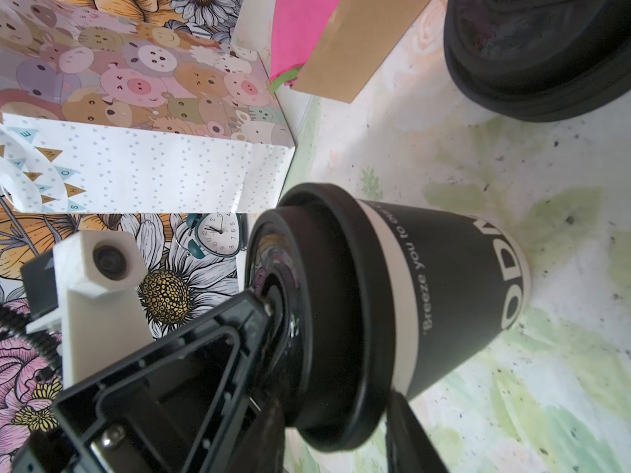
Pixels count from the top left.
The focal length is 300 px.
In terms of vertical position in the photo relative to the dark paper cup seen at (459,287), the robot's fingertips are further down.
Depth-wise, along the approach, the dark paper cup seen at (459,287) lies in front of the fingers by 2.5 centimetres.
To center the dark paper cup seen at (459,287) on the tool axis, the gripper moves 4.2 centimetres right and 2.4 centimetres up.
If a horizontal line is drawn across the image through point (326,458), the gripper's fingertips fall above it.
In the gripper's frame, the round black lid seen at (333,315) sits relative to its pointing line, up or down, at 3.1 centimetres up.
